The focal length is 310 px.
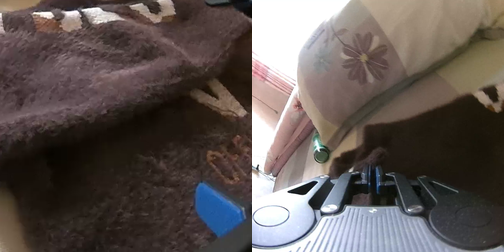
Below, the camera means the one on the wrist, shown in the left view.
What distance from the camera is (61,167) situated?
184 millimetres

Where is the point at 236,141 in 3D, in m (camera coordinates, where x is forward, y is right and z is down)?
(0.252, 0.093, 0.014)

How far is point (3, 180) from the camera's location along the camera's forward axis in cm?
16.5

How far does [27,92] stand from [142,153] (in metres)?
0.090

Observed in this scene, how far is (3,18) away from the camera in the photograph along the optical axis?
0.848ft

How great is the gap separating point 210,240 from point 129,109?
102 millimetres

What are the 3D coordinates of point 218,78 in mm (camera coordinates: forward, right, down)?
(327, 101, -50)

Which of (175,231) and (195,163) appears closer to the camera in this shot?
(175,231)

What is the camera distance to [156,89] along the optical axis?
0.760 ft

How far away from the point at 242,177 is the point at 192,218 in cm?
6.2

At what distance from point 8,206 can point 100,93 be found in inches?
3.90

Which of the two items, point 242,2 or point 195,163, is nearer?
point 195,163

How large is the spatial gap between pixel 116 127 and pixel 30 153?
0.069m

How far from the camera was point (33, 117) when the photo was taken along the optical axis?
0.585ft

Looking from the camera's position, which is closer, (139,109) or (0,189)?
(0,189)

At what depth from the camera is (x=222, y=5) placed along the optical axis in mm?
343

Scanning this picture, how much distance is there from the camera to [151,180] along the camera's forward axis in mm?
197

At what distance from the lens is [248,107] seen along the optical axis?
0.981ft

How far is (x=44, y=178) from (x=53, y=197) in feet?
0.044

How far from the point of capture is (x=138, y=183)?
192mm

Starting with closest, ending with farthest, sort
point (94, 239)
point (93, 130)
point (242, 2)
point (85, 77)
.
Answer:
point (94, 239), point (93, 130), point (85, 77), point (242, 2)

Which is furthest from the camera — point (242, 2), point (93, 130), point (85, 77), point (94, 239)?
point (242, 2)

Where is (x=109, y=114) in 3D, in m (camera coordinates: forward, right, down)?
(0.203, -0.011, -0.008)
